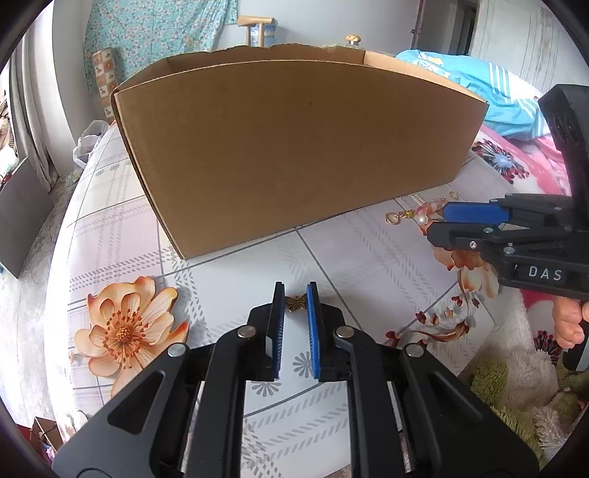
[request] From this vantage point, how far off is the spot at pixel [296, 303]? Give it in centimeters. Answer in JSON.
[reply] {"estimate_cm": 13.0}
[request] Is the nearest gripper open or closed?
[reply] It is nearly closed, with its tips around a tiny gold-coloured item.
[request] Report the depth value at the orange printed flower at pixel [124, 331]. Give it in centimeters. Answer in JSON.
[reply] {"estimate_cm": 10.1}
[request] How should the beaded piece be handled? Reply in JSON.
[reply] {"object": "beaded piece", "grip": "gentle", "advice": "Lift it slowly and avoid pulling on the beads."}
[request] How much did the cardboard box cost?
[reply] The photo doesn't show what the box cost, so I can't tell.
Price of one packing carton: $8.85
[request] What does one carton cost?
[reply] $8.85
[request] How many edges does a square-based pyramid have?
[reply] A square-based pyramid has eight edges.
